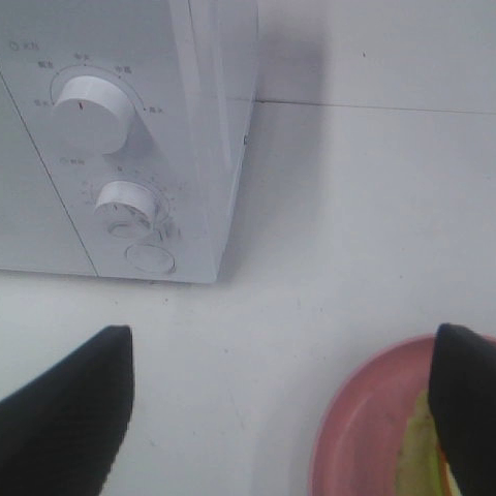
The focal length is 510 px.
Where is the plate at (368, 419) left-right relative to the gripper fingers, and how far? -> right 6.1 cm
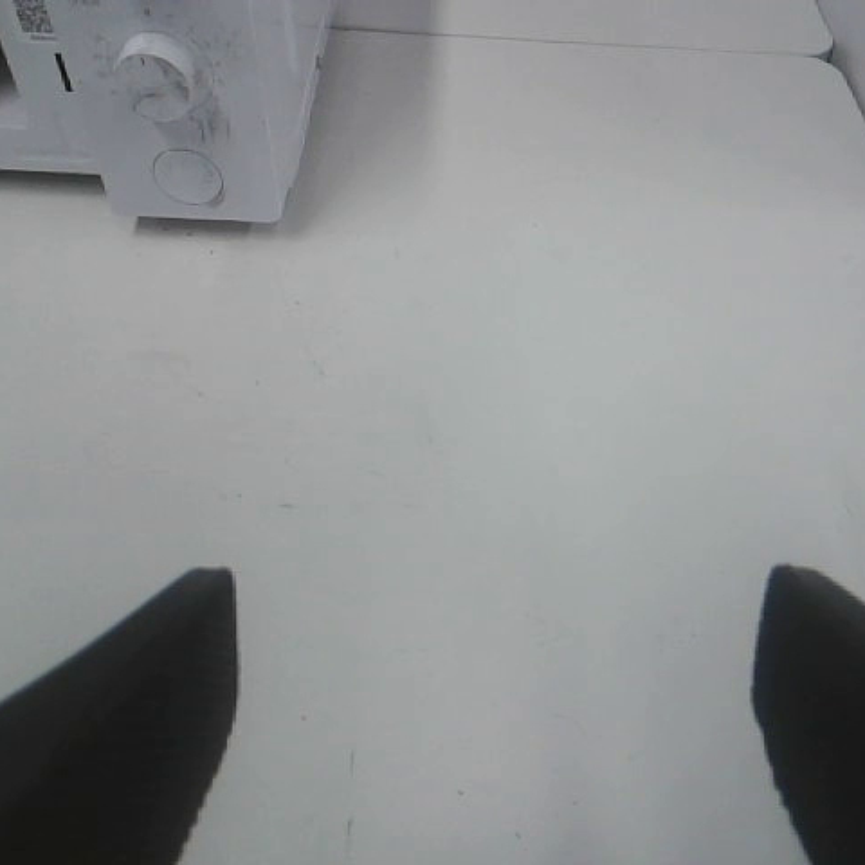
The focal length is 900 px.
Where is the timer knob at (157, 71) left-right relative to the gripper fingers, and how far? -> left 15.1 cm
